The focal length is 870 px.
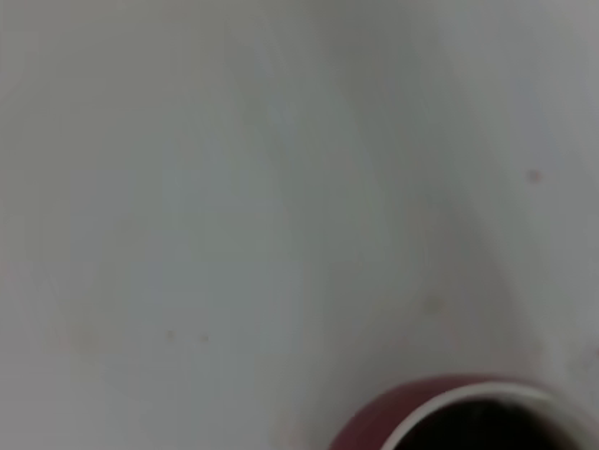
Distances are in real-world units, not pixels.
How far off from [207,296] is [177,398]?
3.8cm

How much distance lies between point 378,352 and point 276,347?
3.8 centimetres

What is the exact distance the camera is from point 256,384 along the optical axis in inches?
12.38

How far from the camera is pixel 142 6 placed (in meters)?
0.350

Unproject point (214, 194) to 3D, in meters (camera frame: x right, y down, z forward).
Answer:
(-0.032, -0.011, 0.332)

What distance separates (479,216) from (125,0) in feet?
0.532

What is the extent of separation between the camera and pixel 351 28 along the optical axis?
35.4 centimetres

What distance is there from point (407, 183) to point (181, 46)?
103 millimetres

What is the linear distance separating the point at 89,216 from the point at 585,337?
0.629 ft

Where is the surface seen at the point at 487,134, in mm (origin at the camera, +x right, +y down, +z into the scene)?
(75, -36, 346)

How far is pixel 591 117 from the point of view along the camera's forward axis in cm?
35.1

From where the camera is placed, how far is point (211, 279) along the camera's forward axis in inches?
12.73

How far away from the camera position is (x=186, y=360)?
0.315m

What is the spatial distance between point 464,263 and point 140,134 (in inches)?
5.25

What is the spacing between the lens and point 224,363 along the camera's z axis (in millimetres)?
316

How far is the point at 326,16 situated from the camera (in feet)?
1.162

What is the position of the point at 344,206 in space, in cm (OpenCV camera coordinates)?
(1.7, -0.7, 33.4)

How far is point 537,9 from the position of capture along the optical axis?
14.24 inches
